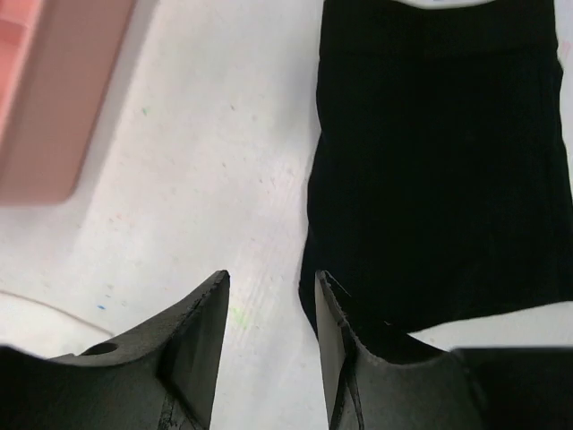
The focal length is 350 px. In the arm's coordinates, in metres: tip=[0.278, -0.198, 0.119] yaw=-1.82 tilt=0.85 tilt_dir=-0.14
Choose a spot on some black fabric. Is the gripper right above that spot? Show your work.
Black fabric: pixel (440, 214)
Spot straight below the gripper: (298, 251)
Offset right in the picture ~ 0.102 m
Offset up in the picture ~ 0.027 m
Picture right, in the arm's axes = (cos(yaw), sin(yaw)) = (cos(-1.82), sin(-1.82)) = (-0.247, -0.969)
Picture up, in the arm's axes = (-sin(yaw), cos(yaw)) = (0.969, -0.247)
Move = offset right * picture right + offset up * picture up = 0.102 * (-0.247, -0.969) + 0.027 * (0.969, -0.247) = (0.001, -0.106) m
Target = tip + move = (0.278, -0.198) + (0.001, -0.106) = (0.279, -0.304) m
Length of the move = sqrt(0.001**2 + (-0.106)**2) = 0.106 m
Lined up (within 0.02 m)? 0.106 >= 0.02, so no
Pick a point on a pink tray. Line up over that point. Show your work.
Pink tray: pixel (60, 45)
Spot straight below the gripper: (298, 251)
Offset right in the picture ~ -0.140 m
Offset up in the picture ~ 0.128 m
Picture right, in the arm's axes = (cos(yaw), sin(yaw)) = (cos(-1.82), sin(-1.82)) = (-0.247, -0.969)
Picture up, in the arm's axes = (-sin(yaw), cos(yaw)) = (0.969, -0.247)
Move = offset right * picture right + offset up * picture up = -0.140 * (-0.247, -0.969) + 0.128 * (0.969, -0.247) = (0.159, 0.104) m
Target = tip + move = (0.278, -0.198) + (0.159, 0.104) = (0.437, -0.094) m
Length of the move = sqrt(0.159**2 + 0.104**2) = 0.190 m
Lined up to begin with (within 0.02 m)? 0.190 >= 0.02, so no
